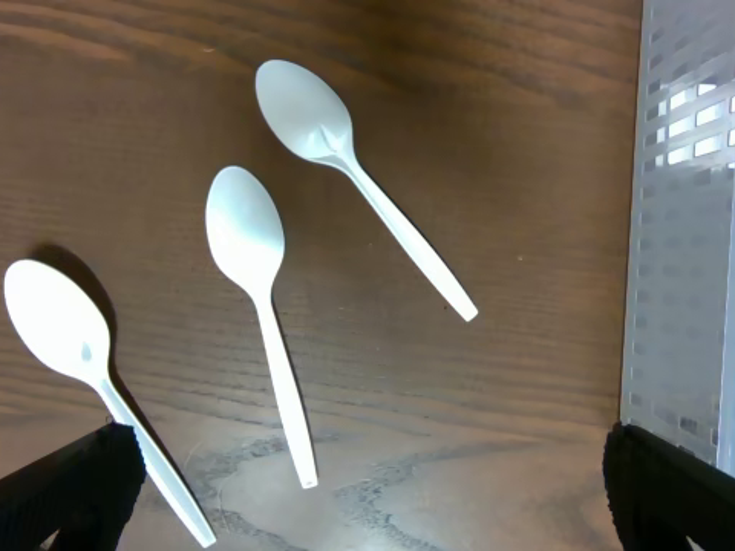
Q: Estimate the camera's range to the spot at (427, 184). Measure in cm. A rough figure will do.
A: Estimated at 26 cm.
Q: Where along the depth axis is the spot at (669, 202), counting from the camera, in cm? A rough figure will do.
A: Roughly 24 cm.
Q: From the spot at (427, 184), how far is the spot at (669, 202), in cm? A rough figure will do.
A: Roughly 12 cm in a straight line.
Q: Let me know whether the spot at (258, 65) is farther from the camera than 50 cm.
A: No
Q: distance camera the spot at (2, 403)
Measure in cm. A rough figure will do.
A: About 24 cm.
